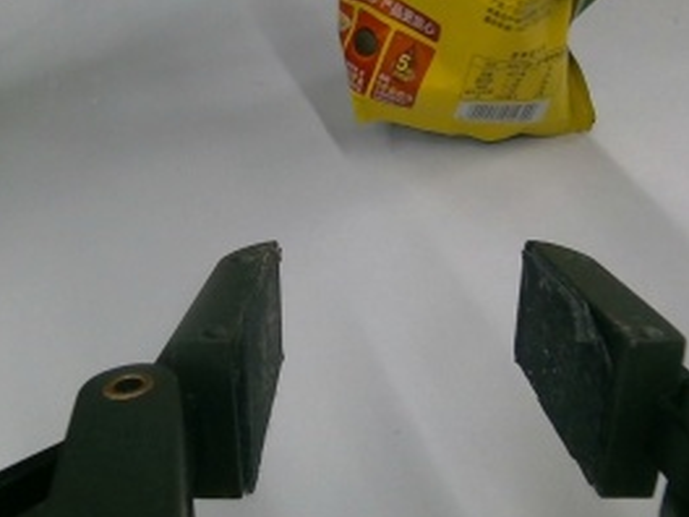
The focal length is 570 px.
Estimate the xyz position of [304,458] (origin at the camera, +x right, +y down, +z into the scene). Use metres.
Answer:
(-0.012, 0.060, 0.171)

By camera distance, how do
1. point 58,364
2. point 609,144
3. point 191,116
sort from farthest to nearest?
point 191,116, point 609,144, point 58,364

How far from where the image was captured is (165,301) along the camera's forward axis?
0.209m

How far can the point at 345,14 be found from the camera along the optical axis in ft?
0.652

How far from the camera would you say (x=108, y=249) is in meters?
0.227

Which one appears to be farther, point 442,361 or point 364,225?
point 364,225

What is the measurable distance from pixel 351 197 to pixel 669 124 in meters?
0.131

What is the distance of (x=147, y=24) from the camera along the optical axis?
307 millimetres

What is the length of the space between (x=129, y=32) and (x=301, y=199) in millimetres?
159

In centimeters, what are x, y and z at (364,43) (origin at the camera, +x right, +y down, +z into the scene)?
(0.7, -7.6, 19.9)

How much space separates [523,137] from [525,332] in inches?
5.78

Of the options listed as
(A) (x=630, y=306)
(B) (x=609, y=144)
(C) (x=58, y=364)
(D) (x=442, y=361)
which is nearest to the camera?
(A) (x=630, y=306)

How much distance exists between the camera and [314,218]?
221 mm

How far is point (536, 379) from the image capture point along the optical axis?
9.7 cm

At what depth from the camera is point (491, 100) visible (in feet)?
0.650

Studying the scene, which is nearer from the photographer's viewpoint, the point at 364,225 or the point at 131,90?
the point at 364,225

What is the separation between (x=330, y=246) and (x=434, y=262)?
39mm

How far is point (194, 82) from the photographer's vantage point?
276 millimetres

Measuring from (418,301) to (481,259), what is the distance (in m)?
0.028

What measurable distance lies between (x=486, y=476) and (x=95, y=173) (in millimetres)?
201

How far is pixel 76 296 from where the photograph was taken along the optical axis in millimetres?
216

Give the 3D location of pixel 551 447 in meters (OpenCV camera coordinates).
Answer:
(0.060, 0.055, 0.162)
